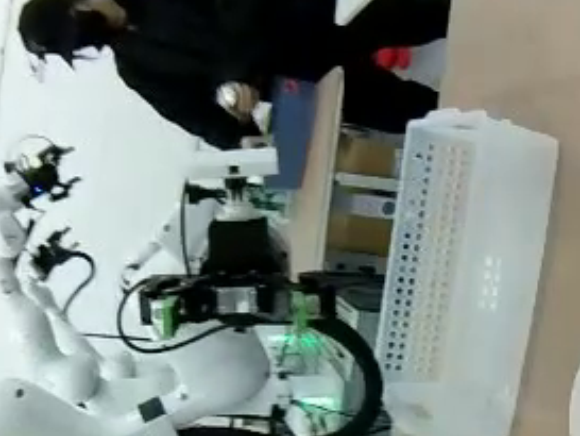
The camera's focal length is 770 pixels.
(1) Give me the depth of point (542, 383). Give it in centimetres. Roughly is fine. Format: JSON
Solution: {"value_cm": 59}
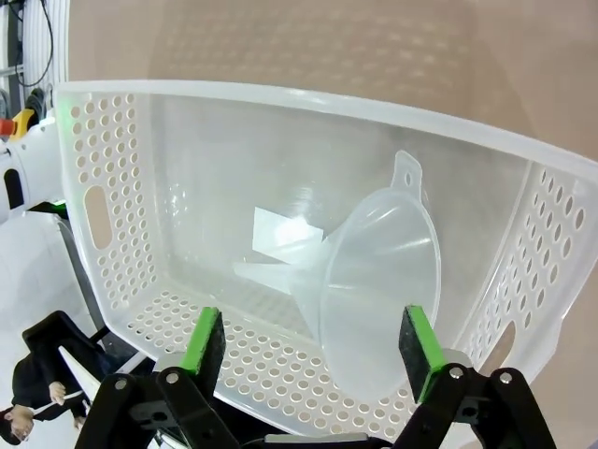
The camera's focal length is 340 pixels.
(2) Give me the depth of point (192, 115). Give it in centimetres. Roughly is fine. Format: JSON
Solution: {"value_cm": 22}
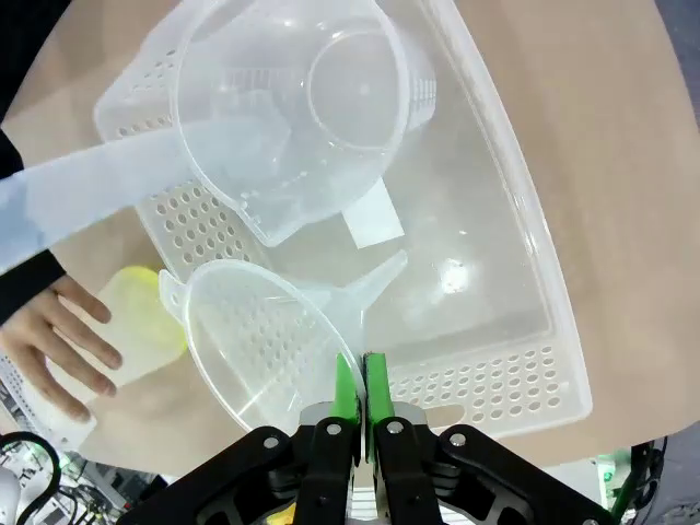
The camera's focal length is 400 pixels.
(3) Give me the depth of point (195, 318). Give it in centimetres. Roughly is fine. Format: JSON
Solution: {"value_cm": 17}
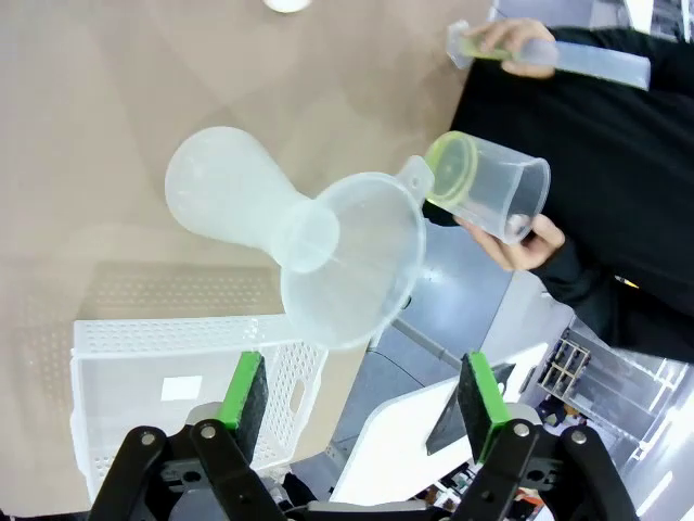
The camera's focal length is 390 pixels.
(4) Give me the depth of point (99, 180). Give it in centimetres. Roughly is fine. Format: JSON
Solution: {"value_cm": 28}
